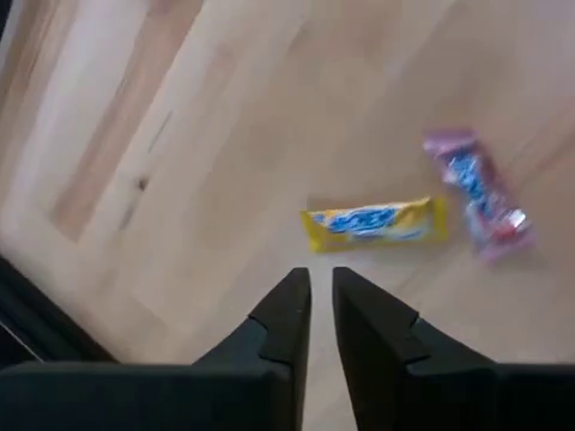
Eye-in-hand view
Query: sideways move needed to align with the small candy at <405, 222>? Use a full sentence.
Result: The horizontal offset in the image from the tool tip to the small candy at <405, 222> is 1.6 inches right.
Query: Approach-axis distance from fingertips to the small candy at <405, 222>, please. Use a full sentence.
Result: The along-axis distance from the fingertips to the small candy at <405, 222> works out to 2.5 inches.
